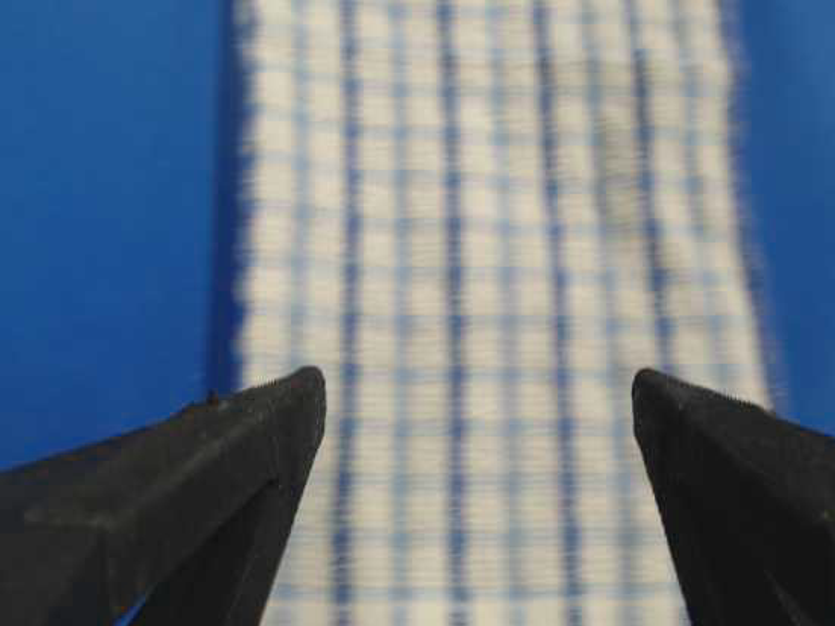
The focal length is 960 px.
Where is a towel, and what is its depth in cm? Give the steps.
Position in the image: (485, 334)
Edge pixels: (238, 341), (759, 326)
Apparent size = √((759 − 238)² + (341 − 326)²) = 521 px
Physical size ≈ 13.6 cm
Distance = focal length × physical size ÷ apparent size = 960 × 13.6 ÷ 521 = 25.1 cm
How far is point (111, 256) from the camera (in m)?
0.24
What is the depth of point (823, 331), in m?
0.26
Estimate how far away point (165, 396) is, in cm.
23.6
